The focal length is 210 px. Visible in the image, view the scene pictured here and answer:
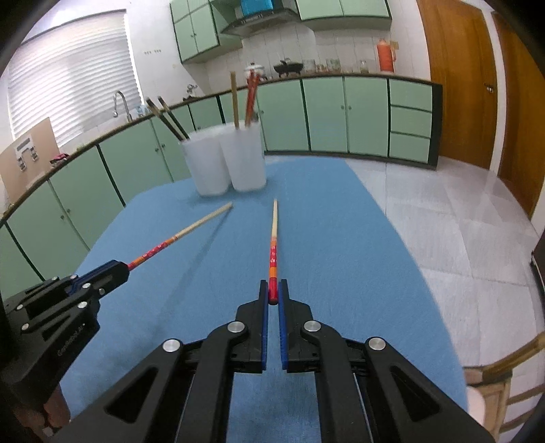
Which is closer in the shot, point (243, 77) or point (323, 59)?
point (323, 59)

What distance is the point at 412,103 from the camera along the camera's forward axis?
1.118 meters

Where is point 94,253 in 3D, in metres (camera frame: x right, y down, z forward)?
(-0.380, 0.045, 0.324)

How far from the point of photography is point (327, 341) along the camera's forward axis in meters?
0.066

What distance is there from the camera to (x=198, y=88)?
2115mm

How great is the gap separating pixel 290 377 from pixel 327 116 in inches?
72.83

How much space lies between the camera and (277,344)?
0.159 metres

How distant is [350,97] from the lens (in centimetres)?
134.8

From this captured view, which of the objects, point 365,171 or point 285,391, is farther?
point 365,171

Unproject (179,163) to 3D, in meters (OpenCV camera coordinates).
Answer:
(-0.813, -0.602, 1.639)

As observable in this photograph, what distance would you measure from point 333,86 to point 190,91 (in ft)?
5.461

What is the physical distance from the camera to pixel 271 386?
129mm

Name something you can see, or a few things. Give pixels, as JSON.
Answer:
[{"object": "wooden chair", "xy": [494, 382]}]

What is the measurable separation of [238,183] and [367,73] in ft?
5.232

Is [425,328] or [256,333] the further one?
[425,328]

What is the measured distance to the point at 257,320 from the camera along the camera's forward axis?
0.084 m

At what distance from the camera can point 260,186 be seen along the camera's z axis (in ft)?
1.262

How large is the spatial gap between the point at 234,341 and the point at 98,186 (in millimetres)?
1568
